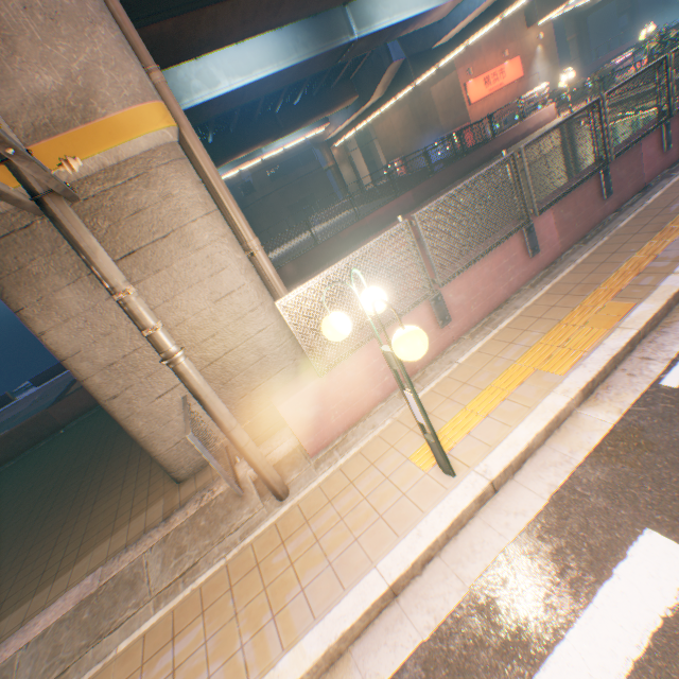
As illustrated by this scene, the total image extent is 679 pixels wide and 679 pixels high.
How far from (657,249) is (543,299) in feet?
5.91

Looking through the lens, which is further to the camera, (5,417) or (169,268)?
(5,417)

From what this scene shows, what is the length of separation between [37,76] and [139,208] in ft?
5.47

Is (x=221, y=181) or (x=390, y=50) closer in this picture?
(x=221, y=181)

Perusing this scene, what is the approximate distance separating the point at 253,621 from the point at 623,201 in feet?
31.7

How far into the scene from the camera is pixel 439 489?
11.7 ft

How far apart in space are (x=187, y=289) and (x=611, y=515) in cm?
563

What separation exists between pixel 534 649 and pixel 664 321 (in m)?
4.14

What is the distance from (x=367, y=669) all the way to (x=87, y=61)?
7.11m

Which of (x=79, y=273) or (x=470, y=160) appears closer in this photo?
(x=79, y=273)

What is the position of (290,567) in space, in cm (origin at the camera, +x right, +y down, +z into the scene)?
(-53, 243, 363)

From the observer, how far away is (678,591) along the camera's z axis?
2.33 m

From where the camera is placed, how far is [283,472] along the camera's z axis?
491 cm

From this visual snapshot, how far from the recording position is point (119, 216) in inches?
183

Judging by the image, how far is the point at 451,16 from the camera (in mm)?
18203

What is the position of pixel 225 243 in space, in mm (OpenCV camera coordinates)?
(-1789, -1506, 5324)

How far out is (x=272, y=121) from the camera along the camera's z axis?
24.5m

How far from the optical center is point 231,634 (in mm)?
3297

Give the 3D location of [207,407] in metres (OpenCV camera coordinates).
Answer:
(-1.50, 0.78, 3.86)

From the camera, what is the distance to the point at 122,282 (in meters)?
3.30

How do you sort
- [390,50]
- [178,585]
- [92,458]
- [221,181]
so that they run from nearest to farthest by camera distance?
[178,585]
[221,181]
[92,458]
[390,50]

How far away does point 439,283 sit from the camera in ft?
16.8

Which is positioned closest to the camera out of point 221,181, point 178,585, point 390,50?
point 178,585
